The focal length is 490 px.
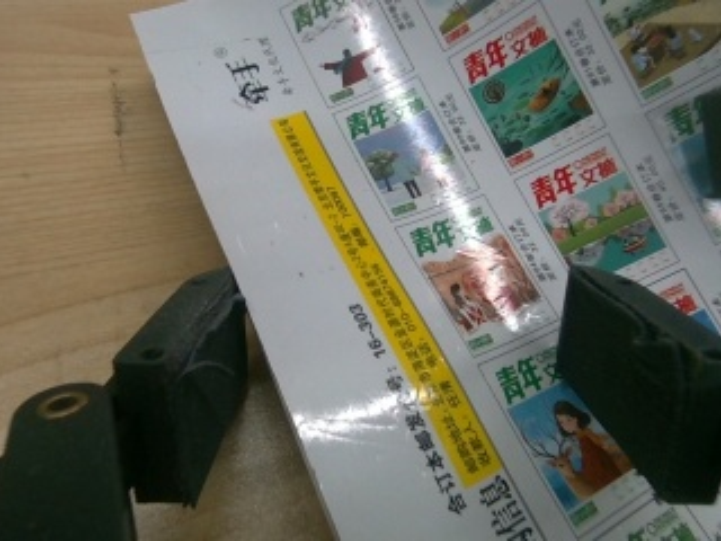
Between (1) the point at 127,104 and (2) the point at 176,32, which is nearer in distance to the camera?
(2) the point at 176,32

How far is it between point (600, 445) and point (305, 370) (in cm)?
5.7

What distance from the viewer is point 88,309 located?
0.365 feet

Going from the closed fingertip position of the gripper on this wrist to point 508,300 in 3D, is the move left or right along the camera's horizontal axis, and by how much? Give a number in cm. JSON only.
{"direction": "right", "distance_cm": 2.3}

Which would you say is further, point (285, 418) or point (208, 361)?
point (285, 418)

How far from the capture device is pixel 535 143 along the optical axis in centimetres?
13.4

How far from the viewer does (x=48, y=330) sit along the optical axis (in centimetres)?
10.7

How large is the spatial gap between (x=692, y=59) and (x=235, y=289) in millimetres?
129

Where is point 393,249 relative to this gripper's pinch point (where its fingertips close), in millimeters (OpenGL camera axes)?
(0, 13, -2)

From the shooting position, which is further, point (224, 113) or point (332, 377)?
point (224, 113)

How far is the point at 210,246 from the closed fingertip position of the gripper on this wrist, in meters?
0.050

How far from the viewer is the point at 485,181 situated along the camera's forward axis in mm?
120

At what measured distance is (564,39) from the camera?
5.29 inches

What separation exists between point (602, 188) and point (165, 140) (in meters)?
0.122

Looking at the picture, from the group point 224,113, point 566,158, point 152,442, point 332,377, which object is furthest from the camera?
point 566,158

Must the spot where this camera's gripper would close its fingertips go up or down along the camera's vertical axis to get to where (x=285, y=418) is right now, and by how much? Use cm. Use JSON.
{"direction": "down", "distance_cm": 2.5}

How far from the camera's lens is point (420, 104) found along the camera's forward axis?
5.33 inches

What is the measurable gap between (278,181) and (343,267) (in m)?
0.023

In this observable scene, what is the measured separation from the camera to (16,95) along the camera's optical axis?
0.458 ft

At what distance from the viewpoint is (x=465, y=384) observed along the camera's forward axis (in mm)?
108

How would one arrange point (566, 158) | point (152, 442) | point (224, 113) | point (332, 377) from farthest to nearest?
point (566, 158)
point (224, 113)
point (332, 377)
point (152, 442)

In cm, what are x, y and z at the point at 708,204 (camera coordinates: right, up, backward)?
(9.0, 1.7, -12.7)

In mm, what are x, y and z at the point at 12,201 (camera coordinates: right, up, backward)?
(-88, 17, -122)

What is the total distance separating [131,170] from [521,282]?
4.16 inches

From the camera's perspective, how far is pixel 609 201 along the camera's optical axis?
0.129 metres

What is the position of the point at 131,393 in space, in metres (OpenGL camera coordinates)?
(-0.030, -0.016, -0.064)

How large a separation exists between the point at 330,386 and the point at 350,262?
26 millimetres
